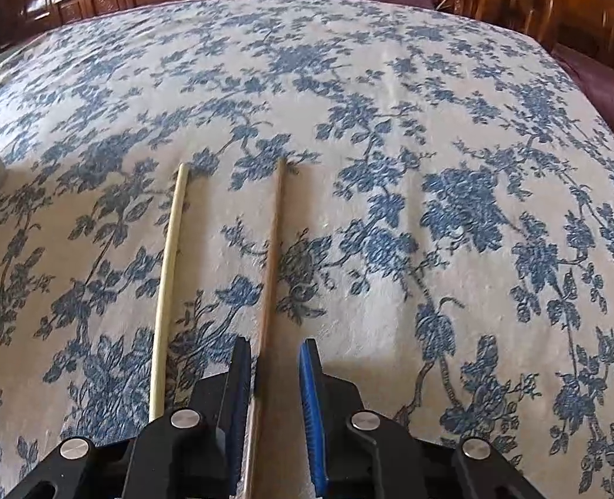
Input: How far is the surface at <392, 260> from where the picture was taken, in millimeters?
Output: It's about 156 millimeters away.
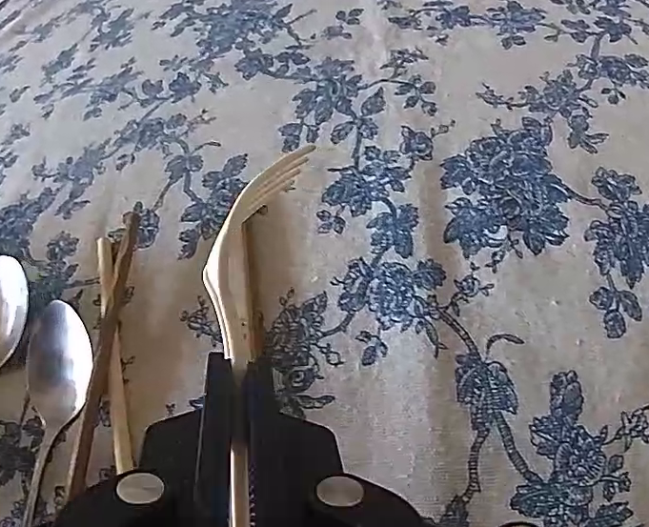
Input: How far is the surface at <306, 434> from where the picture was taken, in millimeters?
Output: It's about 98 millimeters away.
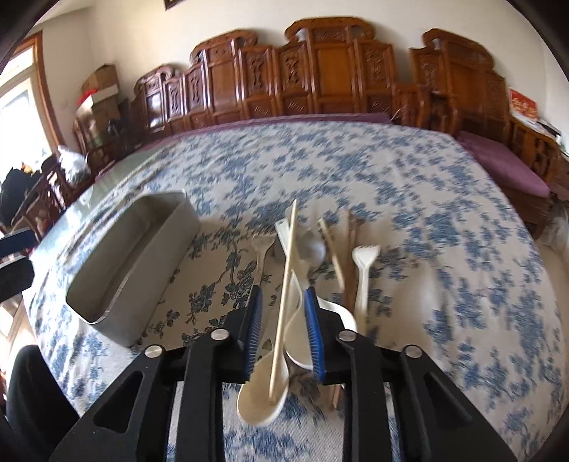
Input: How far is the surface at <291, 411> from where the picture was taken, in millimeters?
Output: It's about 123 millimeters away.
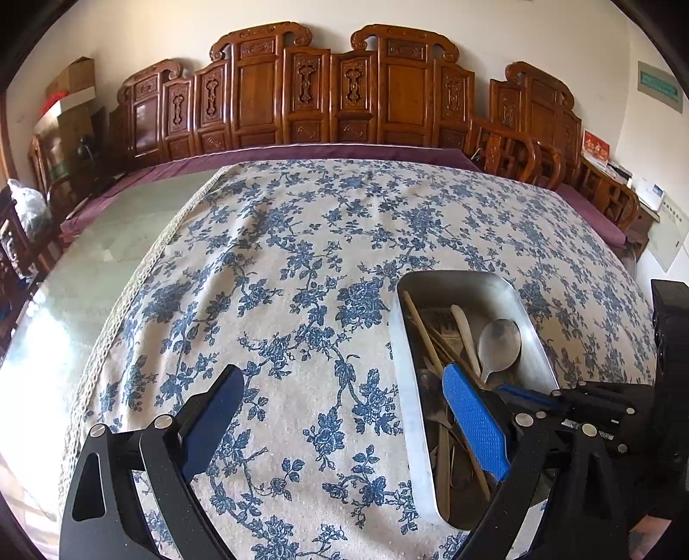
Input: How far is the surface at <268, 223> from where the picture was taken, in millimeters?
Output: It's about 380 millimeters away.
